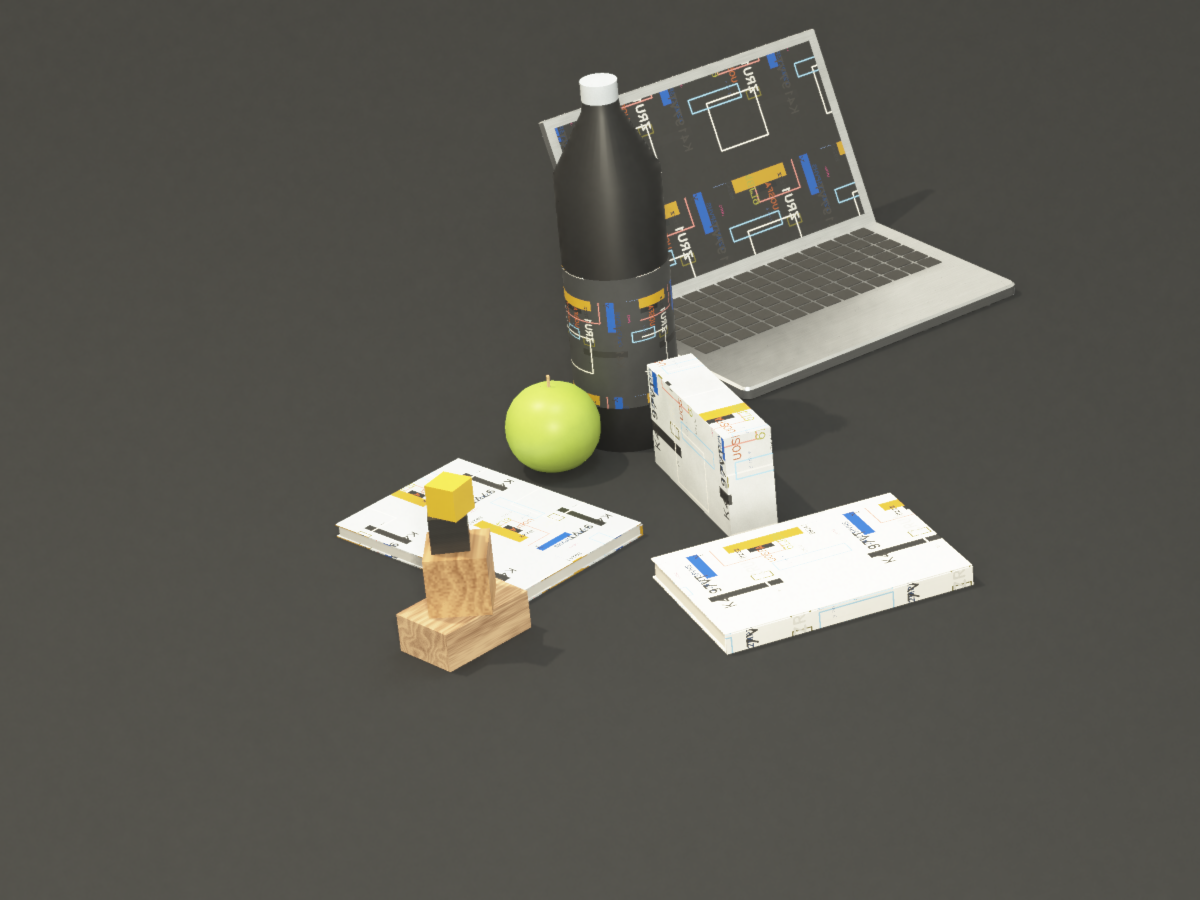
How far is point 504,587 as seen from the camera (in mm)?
2990

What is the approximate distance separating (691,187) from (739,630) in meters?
0.686

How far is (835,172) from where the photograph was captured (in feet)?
11.770

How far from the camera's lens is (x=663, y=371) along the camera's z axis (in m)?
3.174

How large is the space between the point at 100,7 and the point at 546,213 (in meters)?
0.851

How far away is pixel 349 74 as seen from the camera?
4.099 m

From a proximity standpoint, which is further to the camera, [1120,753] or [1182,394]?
[1182,394]

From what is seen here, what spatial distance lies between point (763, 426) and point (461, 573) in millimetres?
286

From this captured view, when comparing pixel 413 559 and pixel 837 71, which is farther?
pixel 837 71

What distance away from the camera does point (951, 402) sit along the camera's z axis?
3282 mm

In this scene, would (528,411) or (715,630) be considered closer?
(715,630)

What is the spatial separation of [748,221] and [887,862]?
100.3 centimetres

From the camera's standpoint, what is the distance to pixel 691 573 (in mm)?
3018

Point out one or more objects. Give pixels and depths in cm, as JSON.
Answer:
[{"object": "block", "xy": [449, 496], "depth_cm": 291.6}]

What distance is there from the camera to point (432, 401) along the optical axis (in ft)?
11.064

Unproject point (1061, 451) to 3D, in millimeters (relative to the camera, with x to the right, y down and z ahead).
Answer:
(372, 1, 3183)

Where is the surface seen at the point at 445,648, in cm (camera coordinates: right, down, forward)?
(-11.5, 14.8, 293.9)

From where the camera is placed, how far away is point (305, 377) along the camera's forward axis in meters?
3.439
